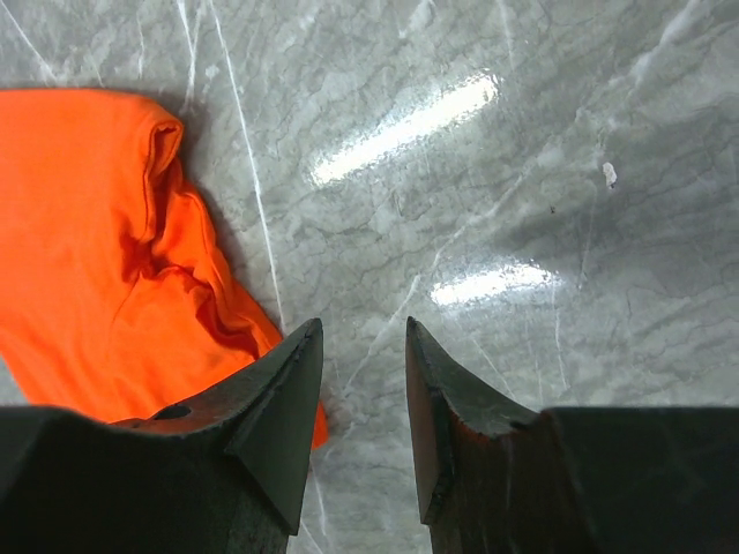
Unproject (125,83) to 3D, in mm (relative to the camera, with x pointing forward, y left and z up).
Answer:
(239, 135, 102)

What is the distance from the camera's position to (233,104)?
210mm

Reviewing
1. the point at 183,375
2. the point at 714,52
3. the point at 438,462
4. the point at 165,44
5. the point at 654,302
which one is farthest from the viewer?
the point at 183,375

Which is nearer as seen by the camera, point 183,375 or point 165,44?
point 165,44

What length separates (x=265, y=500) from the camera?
80 mm

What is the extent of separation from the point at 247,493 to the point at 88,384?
1.332 ft

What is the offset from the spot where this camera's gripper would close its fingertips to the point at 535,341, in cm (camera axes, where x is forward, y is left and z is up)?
(3.3, -6.8, -0.8)

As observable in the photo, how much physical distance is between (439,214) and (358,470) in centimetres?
17.0

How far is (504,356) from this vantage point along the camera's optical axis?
19.2 cm

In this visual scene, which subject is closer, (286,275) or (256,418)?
(256,418)

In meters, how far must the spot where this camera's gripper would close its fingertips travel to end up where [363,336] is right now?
0.078

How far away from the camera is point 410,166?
17.9 cm

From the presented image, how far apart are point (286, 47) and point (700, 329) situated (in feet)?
0.613

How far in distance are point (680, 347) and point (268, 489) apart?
14.6 centimetres

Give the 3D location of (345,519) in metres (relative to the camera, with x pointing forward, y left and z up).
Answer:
(0.297, 0.022, -0.161)

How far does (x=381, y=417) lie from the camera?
0.242 metres

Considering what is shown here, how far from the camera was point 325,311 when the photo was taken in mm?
232

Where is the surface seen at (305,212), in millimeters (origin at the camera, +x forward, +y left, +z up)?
(214, 34, 29)

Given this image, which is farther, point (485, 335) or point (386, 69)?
point (485, 335)

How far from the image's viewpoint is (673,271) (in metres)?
0.148

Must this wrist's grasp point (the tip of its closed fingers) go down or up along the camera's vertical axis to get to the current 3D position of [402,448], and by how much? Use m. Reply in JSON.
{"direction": "down", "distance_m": 0.075}

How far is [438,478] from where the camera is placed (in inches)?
2.79

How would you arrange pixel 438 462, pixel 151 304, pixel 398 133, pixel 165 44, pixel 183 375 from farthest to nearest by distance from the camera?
pixel 183 375 → pixel 151 304 → pixel 165 44 → pixel 398 133 → pixel 438 462

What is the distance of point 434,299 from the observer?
198 mm

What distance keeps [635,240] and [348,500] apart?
231 mm

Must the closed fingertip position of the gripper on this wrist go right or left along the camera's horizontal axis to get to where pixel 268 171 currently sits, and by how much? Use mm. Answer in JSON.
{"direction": "left", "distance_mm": 47}

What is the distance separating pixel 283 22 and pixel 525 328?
15.7 cm
